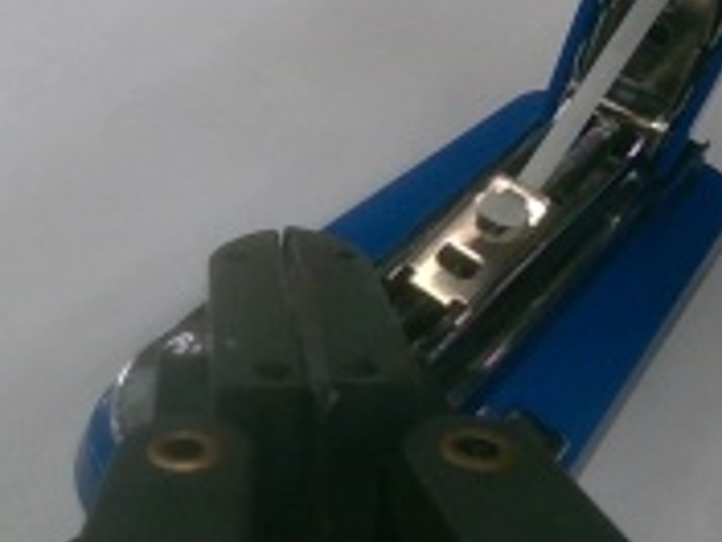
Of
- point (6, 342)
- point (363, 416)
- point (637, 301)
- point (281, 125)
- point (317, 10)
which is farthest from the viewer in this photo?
point (317, 10)

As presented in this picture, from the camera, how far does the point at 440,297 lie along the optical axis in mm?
113

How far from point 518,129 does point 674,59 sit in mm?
34

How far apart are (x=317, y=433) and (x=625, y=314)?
0.091m

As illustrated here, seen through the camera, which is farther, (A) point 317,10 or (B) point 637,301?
(A) point 317,10

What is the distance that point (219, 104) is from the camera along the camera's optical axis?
191 mm

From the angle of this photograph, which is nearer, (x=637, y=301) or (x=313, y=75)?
(x=637, y=301)

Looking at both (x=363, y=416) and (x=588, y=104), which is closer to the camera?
(x=363, y=416)

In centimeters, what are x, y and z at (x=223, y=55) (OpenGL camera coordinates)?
(-3.2, 5.0, -20.3)

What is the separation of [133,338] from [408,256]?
0.164 ft

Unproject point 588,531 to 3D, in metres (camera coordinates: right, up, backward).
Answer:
(0.015, -0.018, -0.065)

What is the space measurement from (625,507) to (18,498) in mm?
90

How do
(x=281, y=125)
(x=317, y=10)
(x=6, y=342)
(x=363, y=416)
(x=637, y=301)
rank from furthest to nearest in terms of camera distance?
(x=317, y=10) → (x=281, y=125) → (x=637, y=301) → (x=6, y=342) → (x=363, y=416)

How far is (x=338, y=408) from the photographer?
0.257 ft

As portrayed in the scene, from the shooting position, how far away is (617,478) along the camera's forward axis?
0.147m

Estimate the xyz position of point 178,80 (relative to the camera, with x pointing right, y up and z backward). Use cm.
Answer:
(-4.1, 4.3, -19.5)

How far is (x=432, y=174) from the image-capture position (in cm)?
16.9

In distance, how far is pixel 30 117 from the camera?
177mm

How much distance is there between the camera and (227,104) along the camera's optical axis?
19.2 centimetres

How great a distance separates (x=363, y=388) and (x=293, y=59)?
14.3 cm

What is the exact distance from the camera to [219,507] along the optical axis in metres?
0.063

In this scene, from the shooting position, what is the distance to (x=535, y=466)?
2.83 inches

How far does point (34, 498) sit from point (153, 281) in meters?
0.046
